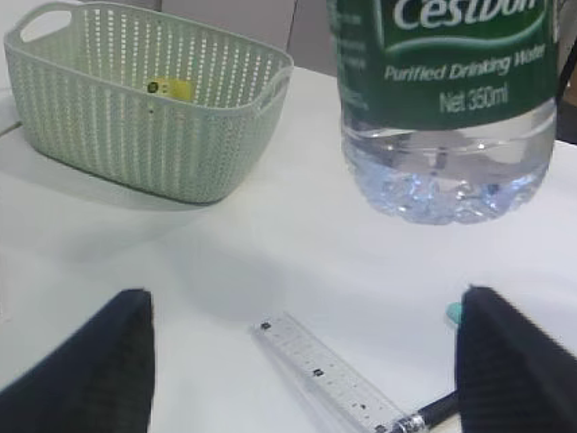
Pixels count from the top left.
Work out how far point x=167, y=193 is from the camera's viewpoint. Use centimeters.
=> 51.2 cm
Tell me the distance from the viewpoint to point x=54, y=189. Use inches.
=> 19.9 in
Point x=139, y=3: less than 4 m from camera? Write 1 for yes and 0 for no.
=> 1
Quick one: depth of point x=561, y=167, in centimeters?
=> 67.1 cm
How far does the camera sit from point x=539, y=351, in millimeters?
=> 95 mm
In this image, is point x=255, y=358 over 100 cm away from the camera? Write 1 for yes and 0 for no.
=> 0
